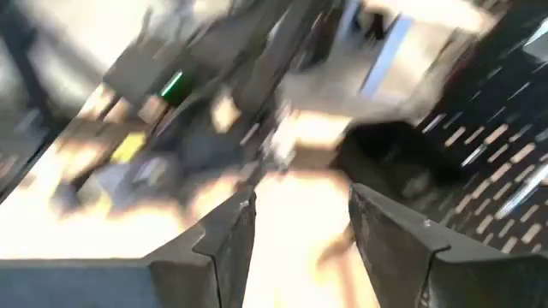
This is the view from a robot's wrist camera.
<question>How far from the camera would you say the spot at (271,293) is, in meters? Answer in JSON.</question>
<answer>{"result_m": 0.394}</answer>
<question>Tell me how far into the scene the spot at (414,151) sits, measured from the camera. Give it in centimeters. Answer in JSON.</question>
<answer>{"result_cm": 30.9}</answer>
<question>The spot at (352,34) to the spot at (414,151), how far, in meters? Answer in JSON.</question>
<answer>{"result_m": 3.166}</answer>
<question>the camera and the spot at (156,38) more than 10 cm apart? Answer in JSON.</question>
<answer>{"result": true}</answer>
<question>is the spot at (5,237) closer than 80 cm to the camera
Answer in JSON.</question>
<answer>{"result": true}</answer>
